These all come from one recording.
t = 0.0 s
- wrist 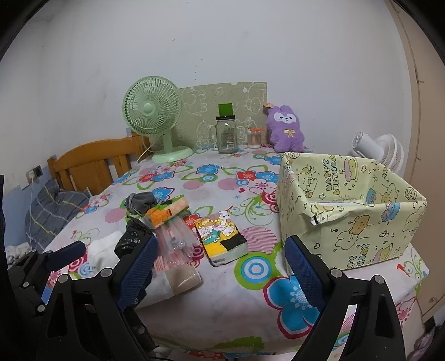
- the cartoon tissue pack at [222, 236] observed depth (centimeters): 21.4
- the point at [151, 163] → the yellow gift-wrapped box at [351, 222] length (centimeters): 64.8
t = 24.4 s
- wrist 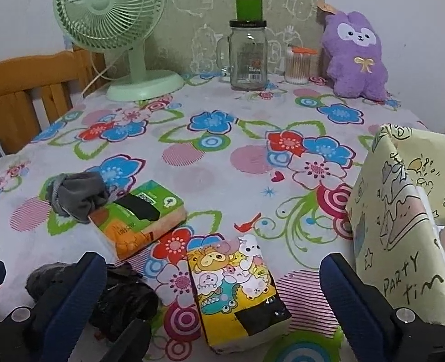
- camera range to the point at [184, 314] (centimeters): 17.7
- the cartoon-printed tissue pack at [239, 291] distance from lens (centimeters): 16.4
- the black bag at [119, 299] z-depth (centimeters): 15.7
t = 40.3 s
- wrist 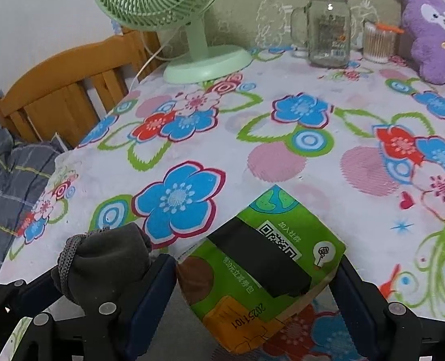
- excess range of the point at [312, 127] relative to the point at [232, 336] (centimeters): 16.4
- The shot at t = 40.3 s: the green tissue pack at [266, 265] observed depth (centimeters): 9.7
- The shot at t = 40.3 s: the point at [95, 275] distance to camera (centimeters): 10.6
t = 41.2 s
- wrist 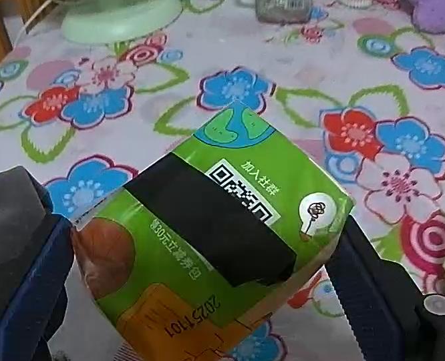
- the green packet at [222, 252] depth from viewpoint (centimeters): 10.2
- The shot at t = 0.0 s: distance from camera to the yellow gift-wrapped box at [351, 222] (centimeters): 11.8
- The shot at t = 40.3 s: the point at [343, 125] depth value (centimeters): 24.3
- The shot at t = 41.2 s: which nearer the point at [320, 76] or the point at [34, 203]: point at [34, 203]
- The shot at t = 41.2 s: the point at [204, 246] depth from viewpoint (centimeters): 10.3
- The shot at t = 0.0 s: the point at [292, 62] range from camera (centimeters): 54.5
